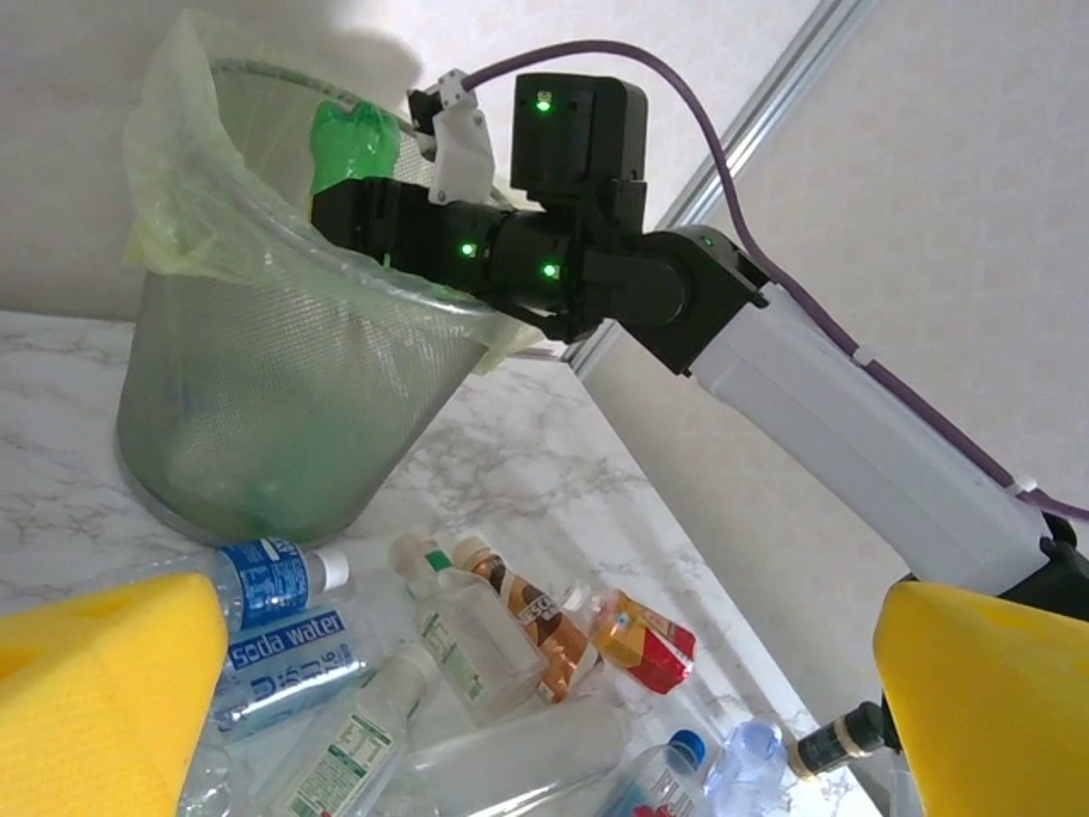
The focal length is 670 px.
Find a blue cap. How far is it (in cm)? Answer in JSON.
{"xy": [686, 741], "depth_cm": 56.8}
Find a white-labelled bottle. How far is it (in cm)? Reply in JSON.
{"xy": [485, 656], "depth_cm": 50.4}
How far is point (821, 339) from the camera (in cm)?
32.6
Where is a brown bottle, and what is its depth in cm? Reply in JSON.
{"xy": [557, 637], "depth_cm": 54.7}
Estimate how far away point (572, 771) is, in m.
0.485
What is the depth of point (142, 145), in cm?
34.1
